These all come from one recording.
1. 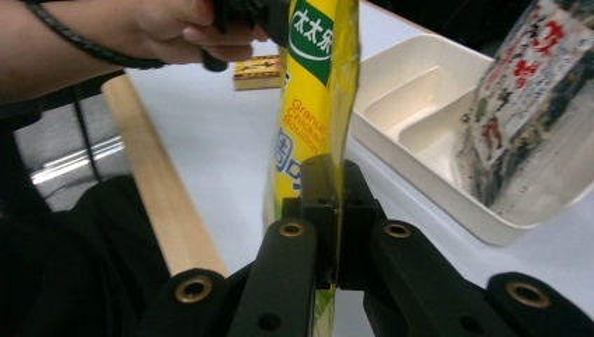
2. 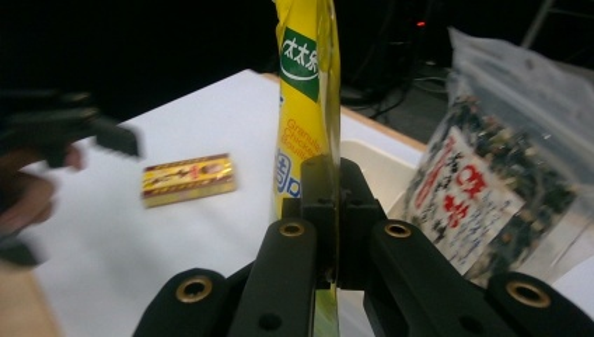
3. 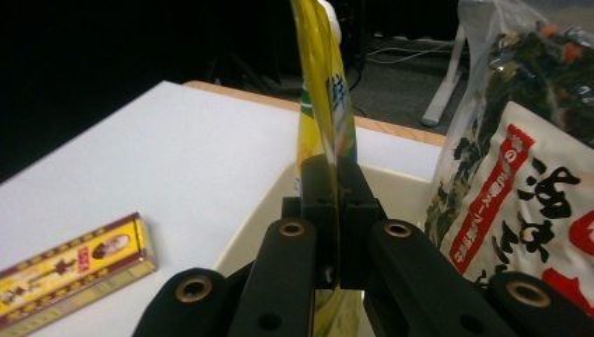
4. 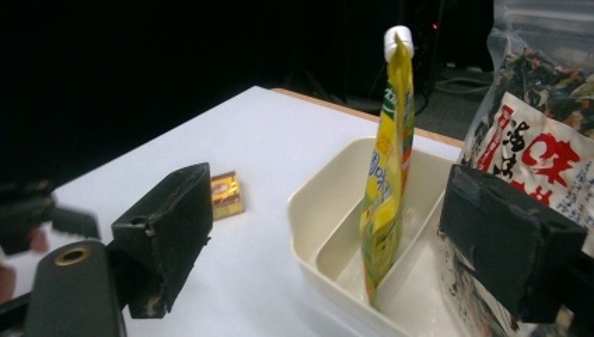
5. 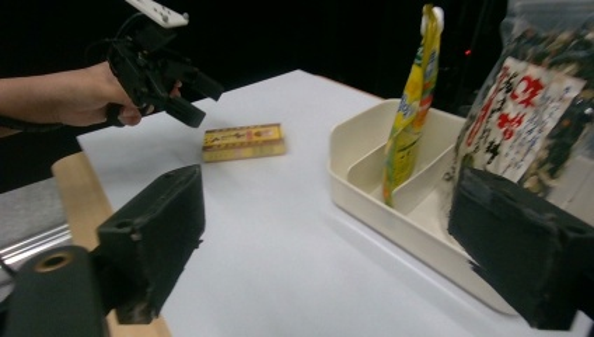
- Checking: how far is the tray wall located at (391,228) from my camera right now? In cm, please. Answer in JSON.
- {"result_cm": 29.9}
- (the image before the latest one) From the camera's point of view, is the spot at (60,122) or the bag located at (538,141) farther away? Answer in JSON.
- {"result": "spot at (60,122)"}
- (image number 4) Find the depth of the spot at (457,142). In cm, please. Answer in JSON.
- {"result_cm": 44.3}
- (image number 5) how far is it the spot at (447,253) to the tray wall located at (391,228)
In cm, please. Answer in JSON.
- {"result_cm": 5.6}
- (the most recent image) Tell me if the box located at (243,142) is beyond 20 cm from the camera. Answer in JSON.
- {"result": true}
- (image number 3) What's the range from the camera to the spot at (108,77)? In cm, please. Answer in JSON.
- {"result_cm": 104.9}
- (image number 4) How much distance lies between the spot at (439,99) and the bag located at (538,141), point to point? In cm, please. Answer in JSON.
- {"result_cm": 178.4}
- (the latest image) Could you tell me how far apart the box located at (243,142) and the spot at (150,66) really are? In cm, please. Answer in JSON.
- {"result_cm": 15.6}
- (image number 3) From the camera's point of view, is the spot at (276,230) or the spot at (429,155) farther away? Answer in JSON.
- {"result": "spot at (429,155)"}
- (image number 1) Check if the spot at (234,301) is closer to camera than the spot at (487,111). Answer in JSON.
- {"result": true}
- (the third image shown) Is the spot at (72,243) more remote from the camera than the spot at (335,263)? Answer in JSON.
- {"result": true}
